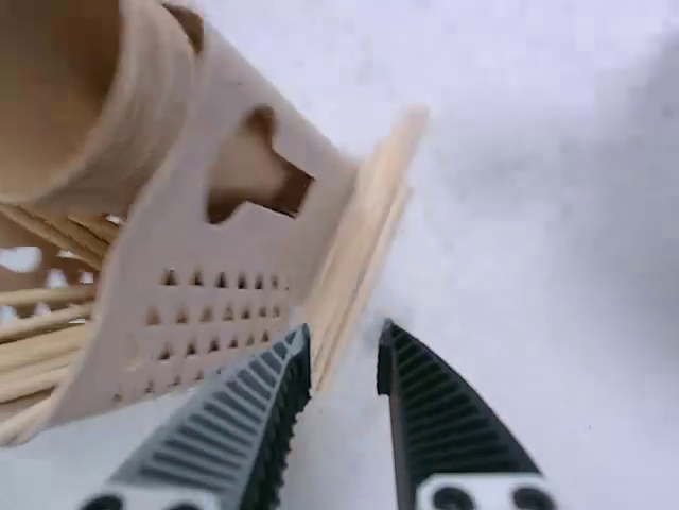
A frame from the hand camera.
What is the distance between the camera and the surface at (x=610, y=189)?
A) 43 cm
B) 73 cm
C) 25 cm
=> C)
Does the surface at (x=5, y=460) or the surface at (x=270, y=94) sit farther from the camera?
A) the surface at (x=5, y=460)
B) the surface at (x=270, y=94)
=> A)
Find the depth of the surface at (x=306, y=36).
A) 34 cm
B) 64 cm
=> A)
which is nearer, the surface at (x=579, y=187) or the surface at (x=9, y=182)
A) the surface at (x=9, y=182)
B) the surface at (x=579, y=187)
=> A)
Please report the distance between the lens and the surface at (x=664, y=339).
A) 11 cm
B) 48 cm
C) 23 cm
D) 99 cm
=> C)
